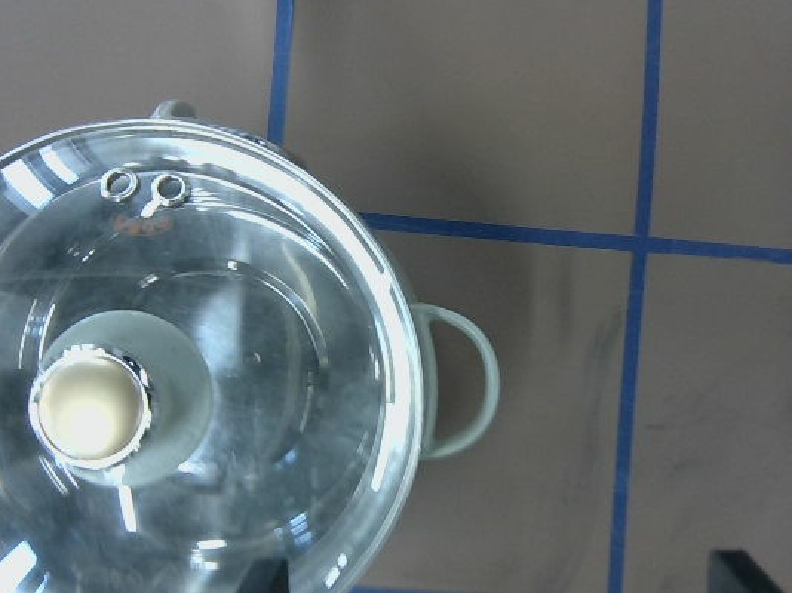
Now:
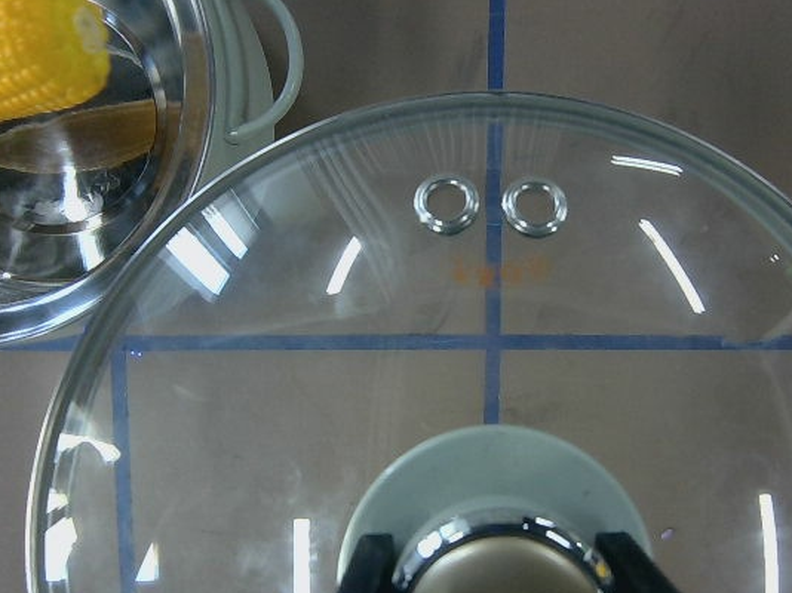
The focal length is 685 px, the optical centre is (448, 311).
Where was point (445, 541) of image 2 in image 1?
out of view
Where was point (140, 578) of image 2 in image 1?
out of view
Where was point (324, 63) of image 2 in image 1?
hidden
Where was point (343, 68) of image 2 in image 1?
[486, 332]
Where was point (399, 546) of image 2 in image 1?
out of view
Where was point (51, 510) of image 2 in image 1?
out of view
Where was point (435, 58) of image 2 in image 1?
[575, 328]
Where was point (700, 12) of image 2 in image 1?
out of view
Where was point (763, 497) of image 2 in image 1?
out of view
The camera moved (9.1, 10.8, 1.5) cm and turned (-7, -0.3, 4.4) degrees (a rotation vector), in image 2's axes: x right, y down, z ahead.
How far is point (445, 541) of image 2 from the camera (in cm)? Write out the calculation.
Same point in image 1: out of view, so can't triangulate
Depth by eye ≈ 13.0 cm
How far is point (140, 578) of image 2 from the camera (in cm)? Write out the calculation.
Same point in image 1: out of view, so can't triangulate
Depth by eye ≈ 20.4 cm
